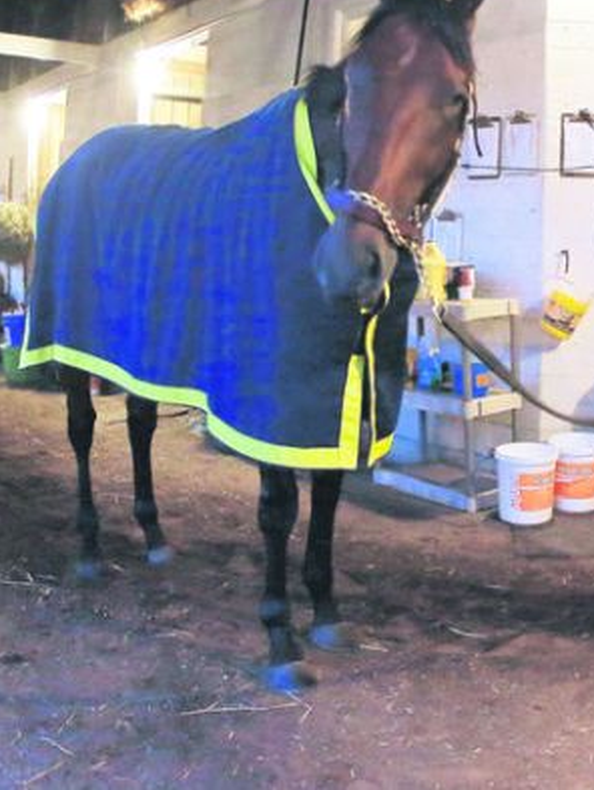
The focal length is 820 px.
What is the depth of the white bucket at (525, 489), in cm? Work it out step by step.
Edge pixels: (525, 441), (525, 527)
Real size ≈ 26.5 cm
Size in the image = 527 − 441 = 86 px
Distance from the camera = focal length × real size / size in the image = 820 × 26.5 / 86 = 252.7 cm
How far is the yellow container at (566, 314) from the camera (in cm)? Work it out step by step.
Edge pixels: (575, 287), (544, 331)
Real size ≈ 15.3 cm
Size in the image = √((575 − 544)² + (331 − 287)²) = 54 px
Distance from the camera = focal length × real size / size in the image = 820 × 15.3 / 54 = 232.3 cm
